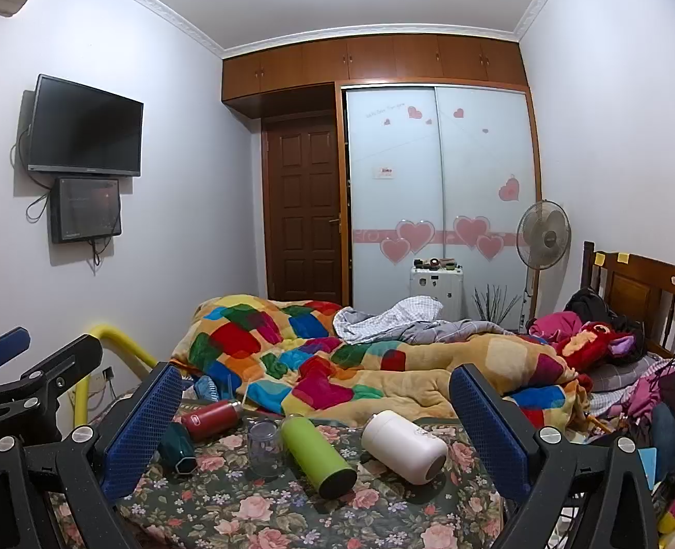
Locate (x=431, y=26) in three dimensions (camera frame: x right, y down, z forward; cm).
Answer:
(79.8, -197.8, 190.9)

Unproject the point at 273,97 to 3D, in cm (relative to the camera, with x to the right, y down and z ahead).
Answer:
(-53.1, -154.6, 244.7)

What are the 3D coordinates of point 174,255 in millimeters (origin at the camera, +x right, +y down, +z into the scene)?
(-1077, -126, 1925)

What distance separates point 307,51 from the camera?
2161 mm

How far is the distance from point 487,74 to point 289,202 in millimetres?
2208

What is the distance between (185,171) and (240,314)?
139.1 cm

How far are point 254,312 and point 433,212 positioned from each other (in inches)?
63.45

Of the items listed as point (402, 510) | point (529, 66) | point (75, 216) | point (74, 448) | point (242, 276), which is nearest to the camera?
point (74, 448)

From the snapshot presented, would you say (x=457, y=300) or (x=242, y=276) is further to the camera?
(x=242, y=276)

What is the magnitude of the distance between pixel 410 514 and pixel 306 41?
289.8 centimetres

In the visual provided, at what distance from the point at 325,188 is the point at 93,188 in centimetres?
216.5

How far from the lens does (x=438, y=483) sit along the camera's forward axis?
420mm

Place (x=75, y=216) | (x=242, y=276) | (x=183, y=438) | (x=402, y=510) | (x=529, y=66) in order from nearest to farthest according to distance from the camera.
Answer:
(x=402, y=510)
(x=183, y=438)
(x=75, y=216)
(x=529, y=66)
(x=242, y=276)

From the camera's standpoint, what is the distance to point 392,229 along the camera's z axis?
7.760 feet

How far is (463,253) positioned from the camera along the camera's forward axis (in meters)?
2.27

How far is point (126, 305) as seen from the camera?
147.6 centimetres

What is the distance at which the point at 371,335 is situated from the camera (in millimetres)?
1158

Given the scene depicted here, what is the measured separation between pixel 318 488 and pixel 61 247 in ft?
4.71

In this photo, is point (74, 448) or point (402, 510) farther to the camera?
point (402, 510)

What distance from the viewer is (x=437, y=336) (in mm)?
1001

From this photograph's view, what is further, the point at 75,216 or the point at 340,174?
the point at 340,174

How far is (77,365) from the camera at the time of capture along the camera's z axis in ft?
0.37

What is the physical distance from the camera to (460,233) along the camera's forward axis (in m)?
2.26
